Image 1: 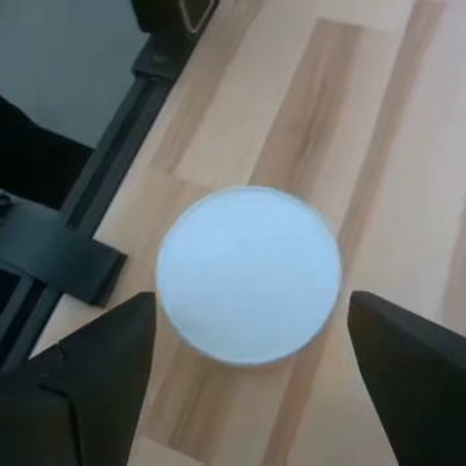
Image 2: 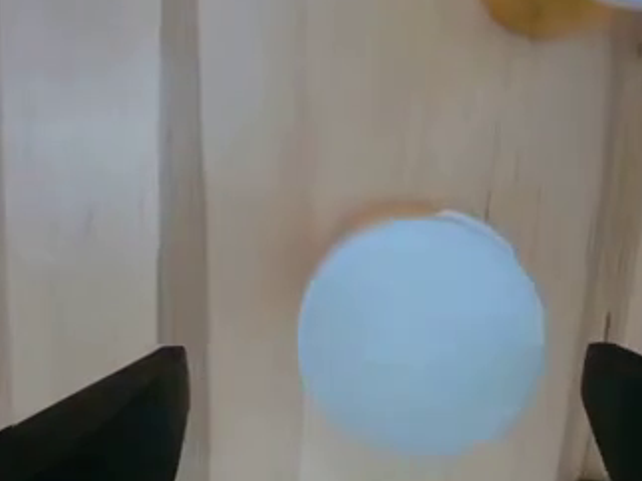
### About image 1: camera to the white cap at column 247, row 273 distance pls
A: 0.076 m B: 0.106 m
B

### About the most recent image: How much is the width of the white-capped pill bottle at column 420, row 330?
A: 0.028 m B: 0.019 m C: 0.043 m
C

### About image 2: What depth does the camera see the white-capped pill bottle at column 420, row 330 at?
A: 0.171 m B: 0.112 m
B

